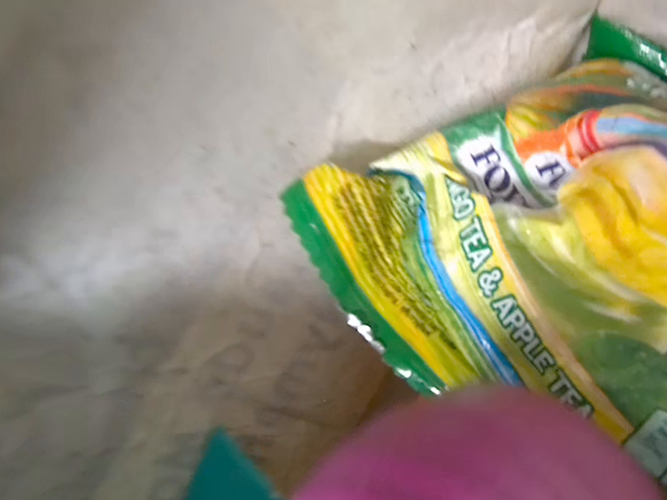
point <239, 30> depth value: 88 mm.
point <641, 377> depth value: 78 mm.
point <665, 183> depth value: 91 mm.
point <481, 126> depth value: 115 mm.
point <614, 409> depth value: 78 mm.
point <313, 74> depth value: 103 mm.
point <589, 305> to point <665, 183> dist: 32 mm.
